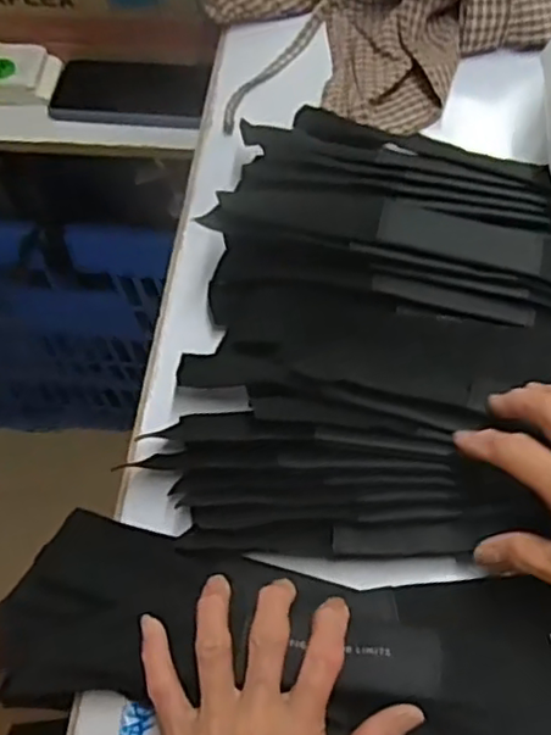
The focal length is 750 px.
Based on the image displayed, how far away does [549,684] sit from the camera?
35.9 cm

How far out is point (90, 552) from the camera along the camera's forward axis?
438 mm

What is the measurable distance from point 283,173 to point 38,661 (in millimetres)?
346

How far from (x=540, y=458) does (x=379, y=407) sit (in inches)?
4.33

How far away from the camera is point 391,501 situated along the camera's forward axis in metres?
0.419

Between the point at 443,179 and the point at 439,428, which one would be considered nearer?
the point at 439,428

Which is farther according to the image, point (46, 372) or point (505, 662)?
point (46, 372)

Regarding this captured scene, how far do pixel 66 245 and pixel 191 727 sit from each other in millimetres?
722

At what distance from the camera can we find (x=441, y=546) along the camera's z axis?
0.413 metres

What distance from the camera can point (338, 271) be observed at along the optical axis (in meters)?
0.486

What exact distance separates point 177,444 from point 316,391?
9.9cm

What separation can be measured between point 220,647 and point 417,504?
13.5cm

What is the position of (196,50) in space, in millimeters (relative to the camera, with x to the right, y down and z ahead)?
(-68, -293, 759)

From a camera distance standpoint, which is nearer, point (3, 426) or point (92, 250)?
point (92, 250)

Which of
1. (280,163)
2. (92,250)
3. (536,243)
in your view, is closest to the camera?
(536,243)

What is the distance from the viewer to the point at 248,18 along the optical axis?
689 millimetres

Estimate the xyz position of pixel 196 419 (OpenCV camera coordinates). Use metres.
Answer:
(-0.048, 0.035, 0.489)

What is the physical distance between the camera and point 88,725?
0.401 metres

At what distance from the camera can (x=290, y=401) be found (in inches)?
17.57

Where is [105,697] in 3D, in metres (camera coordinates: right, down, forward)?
(-0.092, 0.182, 0.408)

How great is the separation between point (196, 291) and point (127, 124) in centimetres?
30.8

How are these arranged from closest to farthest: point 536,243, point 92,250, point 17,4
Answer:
point 536,243 → point 17,4 → point 92,250

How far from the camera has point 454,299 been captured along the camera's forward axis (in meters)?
0.475
